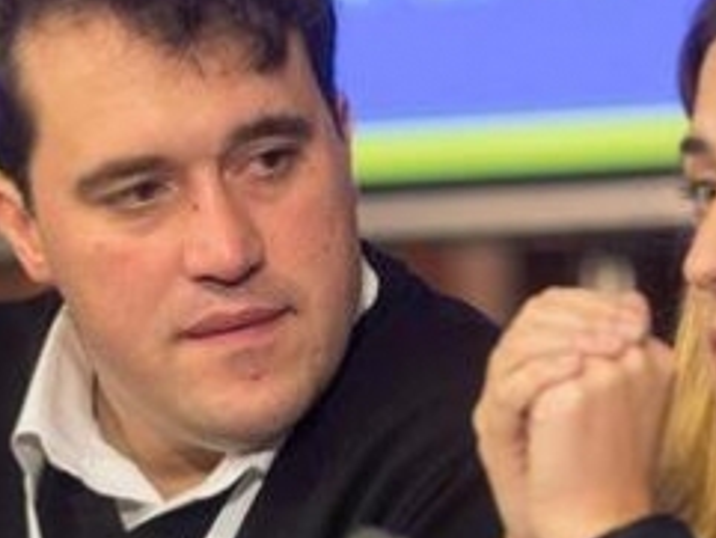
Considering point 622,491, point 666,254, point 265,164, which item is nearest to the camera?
point 622,491

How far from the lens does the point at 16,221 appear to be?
6.61m

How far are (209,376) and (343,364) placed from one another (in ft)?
0.60

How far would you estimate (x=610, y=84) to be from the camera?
28.2 feet

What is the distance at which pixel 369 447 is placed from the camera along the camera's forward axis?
609cm

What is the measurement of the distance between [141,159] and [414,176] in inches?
100

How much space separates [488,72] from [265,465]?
2.54 meters

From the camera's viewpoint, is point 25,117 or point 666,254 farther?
point 666,254

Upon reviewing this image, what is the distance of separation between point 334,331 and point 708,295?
69cm

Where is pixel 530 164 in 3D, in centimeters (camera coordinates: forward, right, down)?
(864, 19, -12)

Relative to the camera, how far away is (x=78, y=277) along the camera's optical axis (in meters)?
6.29

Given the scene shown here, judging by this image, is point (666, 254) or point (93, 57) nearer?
point (93, 57)

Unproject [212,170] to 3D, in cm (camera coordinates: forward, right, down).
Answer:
(617, -12, -8)

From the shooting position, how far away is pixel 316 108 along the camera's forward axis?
6238mm

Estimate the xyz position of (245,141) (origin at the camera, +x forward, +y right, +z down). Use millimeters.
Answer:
(6179, -91, -103)

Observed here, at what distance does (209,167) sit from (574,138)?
2.48 metres

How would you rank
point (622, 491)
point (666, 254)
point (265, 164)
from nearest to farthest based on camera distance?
point (622, 491), point (265, 164), point (666, 254)

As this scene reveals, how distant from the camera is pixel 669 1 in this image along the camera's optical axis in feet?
28.1

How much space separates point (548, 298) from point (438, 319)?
1.08m

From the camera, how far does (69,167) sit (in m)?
6.29

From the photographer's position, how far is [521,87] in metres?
8.71

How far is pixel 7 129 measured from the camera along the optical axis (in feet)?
21.4

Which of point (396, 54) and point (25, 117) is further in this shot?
point (396, 54)
